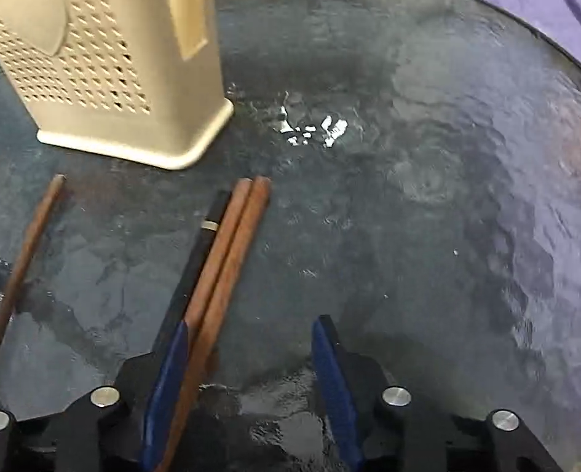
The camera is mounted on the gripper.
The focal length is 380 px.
<question>How far into the scene is the surface at (91,80), counting from the camera? Use metres.</question>
<answer>0.155</answer>
<question>How far back from the lens is the surface at (418,291)? Use metres.</question>
<answer>0.149</answer>
<question>In terms of distance from the camera, does the surface at (216,386) exceed the surface at (195,85)? Yes or no?</question>
<answer>no</answer>
<question>Which has more distance from the camera: the surface at (93,200) or the surface at (500,286)?</question>
<answer>surface at (93,200)</answer>
<question>Is the surface at (449,51) nearer than 0.2 m to the camera or not? Yes or no?</question>
<answer>no</answer>
<question>Using depth, how far is the surface at (91,80) from the surface at (216,386)? Use metres.</question>
<answer>0.151</answer>
